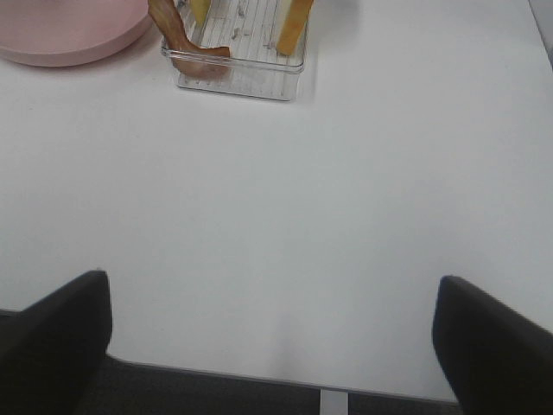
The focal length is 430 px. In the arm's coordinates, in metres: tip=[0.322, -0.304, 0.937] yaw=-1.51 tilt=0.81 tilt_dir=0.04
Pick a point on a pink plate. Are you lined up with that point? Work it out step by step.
Pink plate: pixel (43, 32)
Going straight down, the gripper lands at: (263, 360)
Gap right in the image ≈ -0.228 m
Gap up in the image ≈ 0.316 m
Image right, in the arm's axes = (cos(yaw), sin(yaw)) = (cos(-1.51), sin(-1.51)) = (0.061, -0.998)
Image up, in the arm's axes = (-sin(yaw), cos(yaw)) = (0.998, 0.061)
Move = gap right × image right + gap up × image up = -0.228 × (0.061, -0.998) + 0.316 × (0.998, 0.061) = (0.301, 0.247) m
Target = tip + move = (0.322, -0.304) + (0.301, 0.247) = (0.623, -0.057) m
Distance to move = √(0.301² + 0.247²) = 0.389 m
Lined up (within 0.02 m)? 0.389 ≥ 0.02, so no
